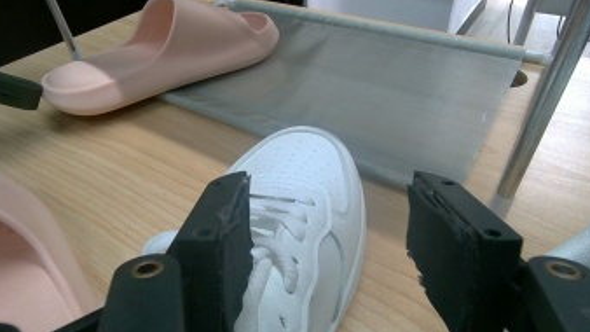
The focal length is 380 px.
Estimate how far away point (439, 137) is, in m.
0.32
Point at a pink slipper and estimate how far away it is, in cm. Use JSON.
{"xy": [196, 41], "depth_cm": 38.6}
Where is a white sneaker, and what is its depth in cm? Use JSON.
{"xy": [308, 201], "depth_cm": 18.1}
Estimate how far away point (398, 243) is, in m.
0.25
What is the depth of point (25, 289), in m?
0.24
